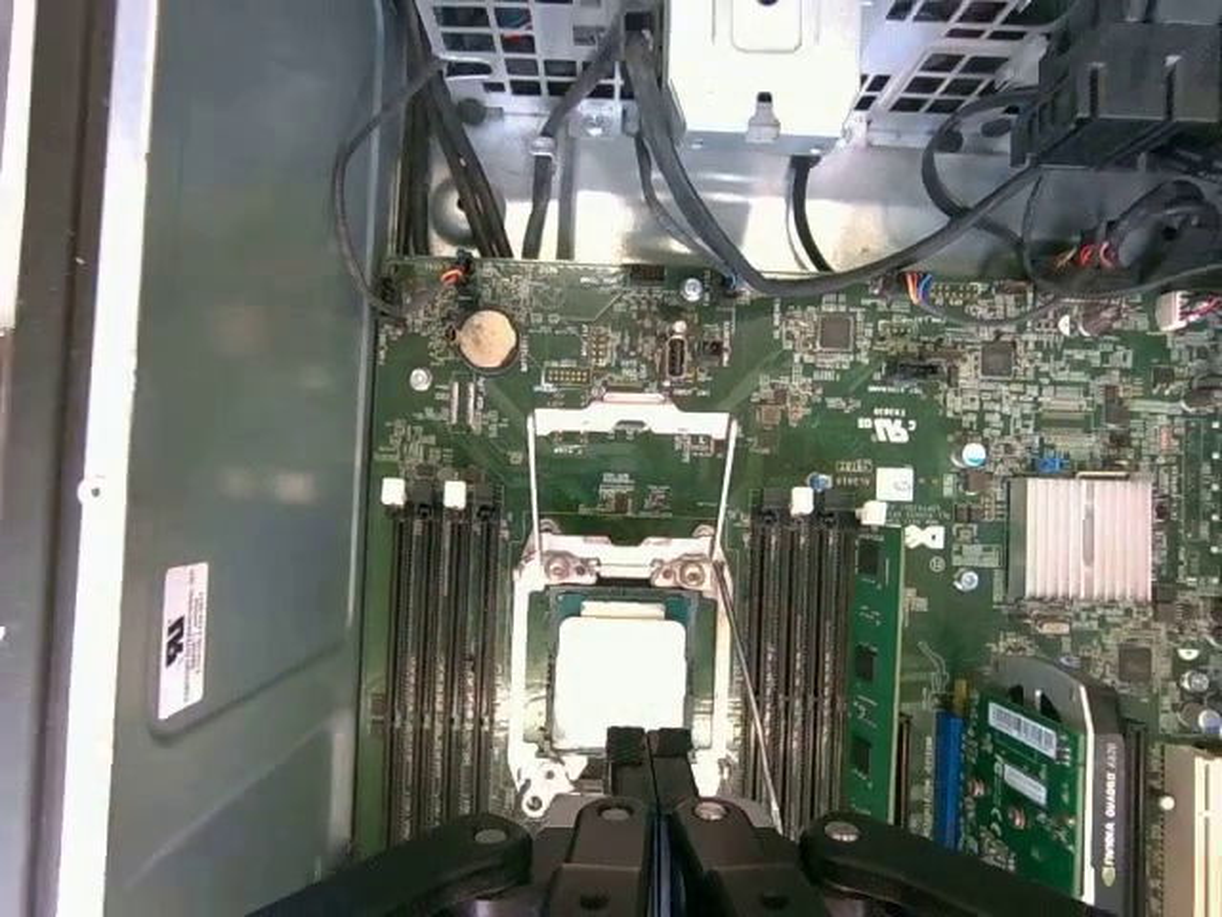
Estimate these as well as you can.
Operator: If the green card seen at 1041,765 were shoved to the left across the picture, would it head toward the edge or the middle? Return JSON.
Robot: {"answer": "the middle"}
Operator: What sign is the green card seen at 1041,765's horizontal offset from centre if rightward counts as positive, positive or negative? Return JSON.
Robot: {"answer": "positive"}
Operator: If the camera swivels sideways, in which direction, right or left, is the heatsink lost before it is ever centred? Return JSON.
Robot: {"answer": "left"}
